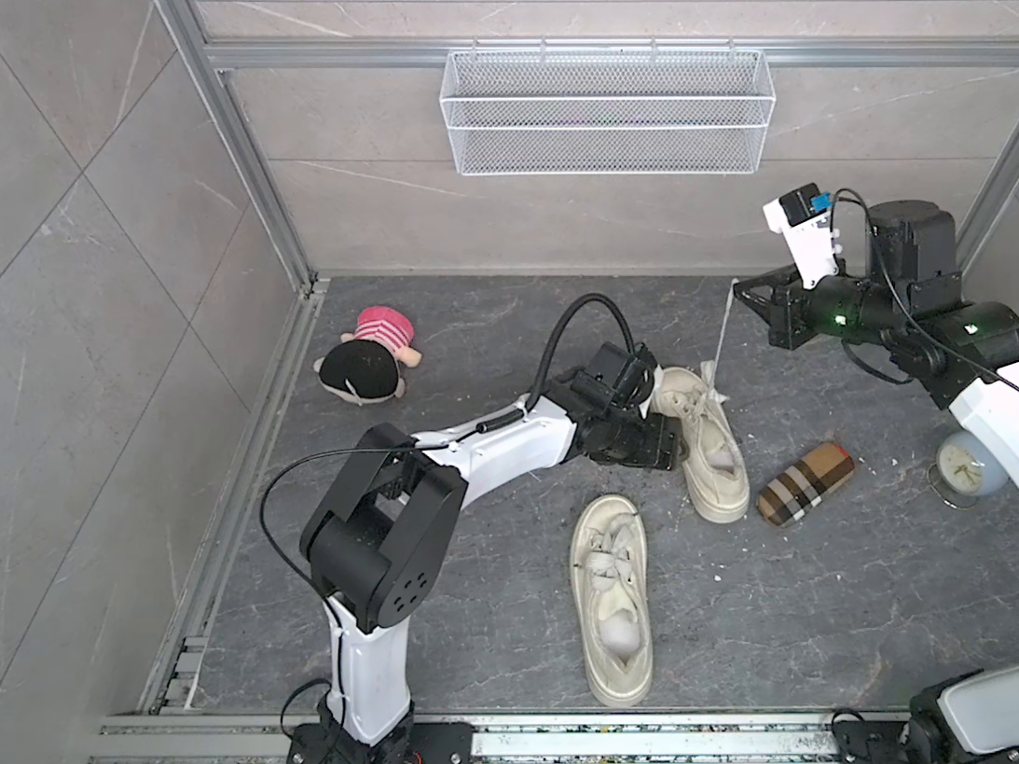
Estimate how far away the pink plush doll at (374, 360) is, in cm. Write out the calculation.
True size: about 16.8 cm
Endpoints: (336, 398), (412, 323)
Size in the image = sqrt((412 - 336)^2 + (398 - 323)^2) = 107 px
Focal length: about 680 px
Distance from the camera = focal length * true size / size in the image = 680 * 16.8 / 107 = 106.8 cm
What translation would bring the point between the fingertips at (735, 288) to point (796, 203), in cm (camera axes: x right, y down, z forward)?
3.4, -7.1, -11.2
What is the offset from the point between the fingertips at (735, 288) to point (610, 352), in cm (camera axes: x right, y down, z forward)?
-13.5, 6.9, 2.0
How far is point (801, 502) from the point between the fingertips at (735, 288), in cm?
35.8
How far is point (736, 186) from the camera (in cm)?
112.8
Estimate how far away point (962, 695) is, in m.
0.627
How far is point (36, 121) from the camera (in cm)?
68.4
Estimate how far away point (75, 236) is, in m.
0.728
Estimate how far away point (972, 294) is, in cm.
125.7
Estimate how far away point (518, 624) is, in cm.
84.9
